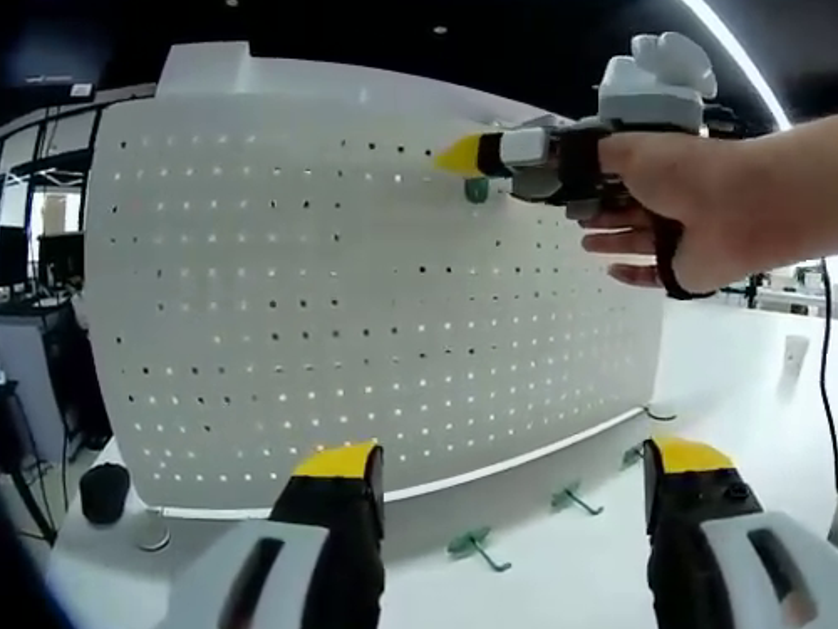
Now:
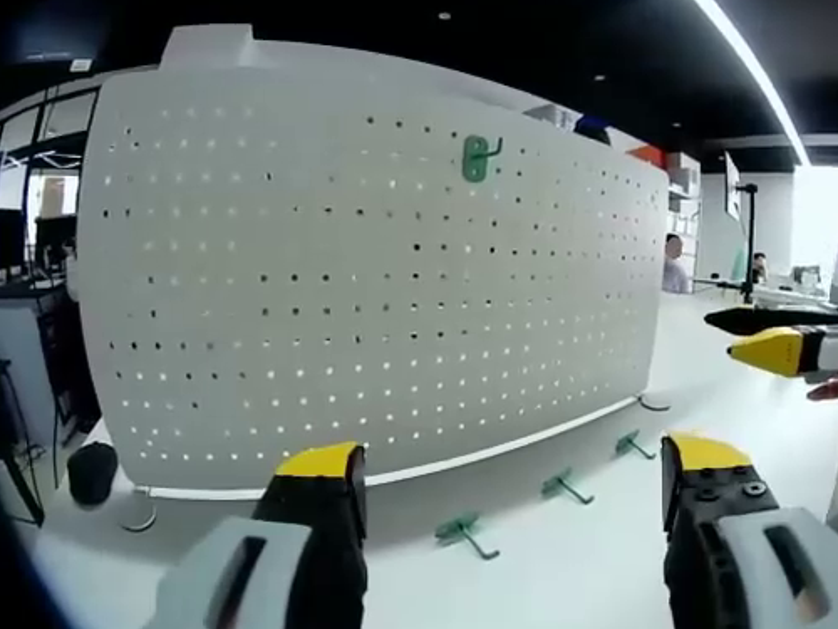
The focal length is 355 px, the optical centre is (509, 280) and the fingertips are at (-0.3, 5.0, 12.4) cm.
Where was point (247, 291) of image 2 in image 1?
[256, 316]
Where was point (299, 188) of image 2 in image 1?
[305, 215]
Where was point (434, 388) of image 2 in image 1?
[443, 406]
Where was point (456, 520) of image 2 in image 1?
[468, 534]
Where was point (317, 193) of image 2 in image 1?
[323, 219]
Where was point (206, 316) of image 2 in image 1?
[217, 341]
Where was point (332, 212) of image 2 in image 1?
[339, 238]
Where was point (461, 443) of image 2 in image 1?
[471, 459]
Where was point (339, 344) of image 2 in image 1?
[349, 366]
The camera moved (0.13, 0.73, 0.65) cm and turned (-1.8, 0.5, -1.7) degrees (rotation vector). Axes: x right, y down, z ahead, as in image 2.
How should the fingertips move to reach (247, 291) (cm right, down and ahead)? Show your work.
In image 1: (256, 316)
Lens distortion: too large to triangulate
Depth by eye ≈ 21.5 cm
Right of the camera ≈ -19.9 cm
Down from the camera ≈ 0.8 cm
From the fingertips = (right, down, depth) - fingertips = (-19.9, 0.8, 21.5) - (-0.3, 5.0, 12.4) = (-19.6, -4.2, 9.1) cm
Between the fingers? no
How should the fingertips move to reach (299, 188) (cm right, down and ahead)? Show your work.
In image 1: (305, 215)
Lens distortion: too large to triangulate
Depth by eye ≈ 22.9 cm
Right of the camera ≈ -16.0 cm
Down from the camera ≈ -7.0 cm
From the fingertips = (right, down, depth) - fingertips = (-16.0, -7.0, 22.9) - (-0.3, 5.0, 12.4) = (-15.7, -12.0, 10.5) cm
Between the fingers? no
